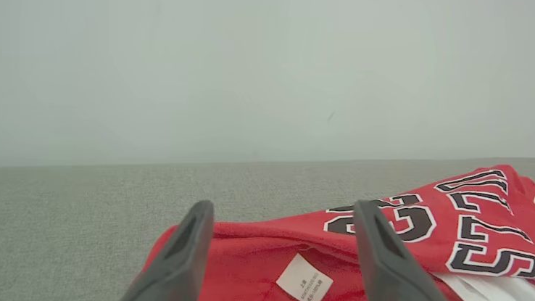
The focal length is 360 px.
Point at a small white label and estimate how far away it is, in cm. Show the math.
Location: (304, 281)
Edges: (286, 268), (323, 297)
Apparent span = sqrt((323 - 286)**2 + (297 - 268)**2) = 47 px
Real span ~ 2.9 cm
Depth = focal length * real span / apparent span = 360 * 2.9 / 47 = 22.2 cm
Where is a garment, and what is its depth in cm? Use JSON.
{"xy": [510, 227], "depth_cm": 25.1}
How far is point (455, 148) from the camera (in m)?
0.694
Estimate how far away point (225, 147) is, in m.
0.553
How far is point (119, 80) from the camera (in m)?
0.460
